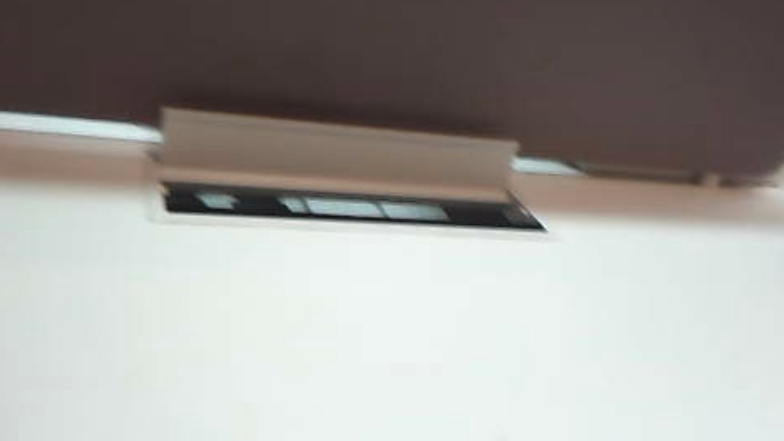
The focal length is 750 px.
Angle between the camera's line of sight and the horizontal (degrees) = 26
